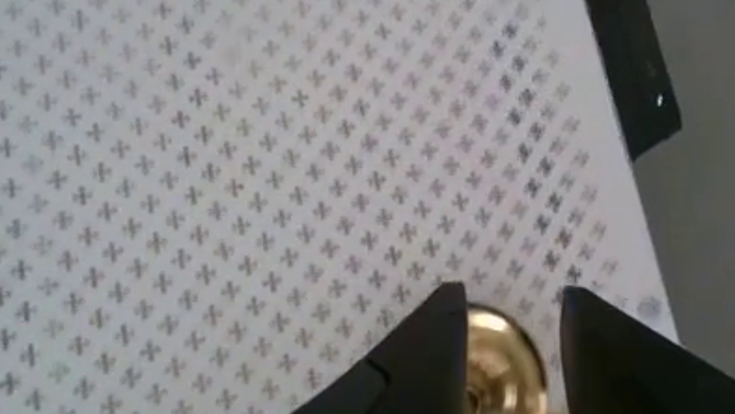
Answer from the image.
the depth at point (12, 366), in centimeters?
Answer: Approx. 23.8 cm.
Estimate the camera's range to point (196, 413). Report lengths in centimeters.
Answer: Approx. 23.5 cm.
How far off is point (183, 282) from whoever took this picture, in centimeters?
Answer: Approx. 24.4 cm.
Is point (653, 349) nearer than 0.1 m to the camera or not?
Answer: Yes.
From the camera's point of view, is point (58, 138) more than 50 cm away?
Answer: No.
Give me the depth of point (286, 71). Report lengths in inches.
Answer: Approx. 10.2 in.
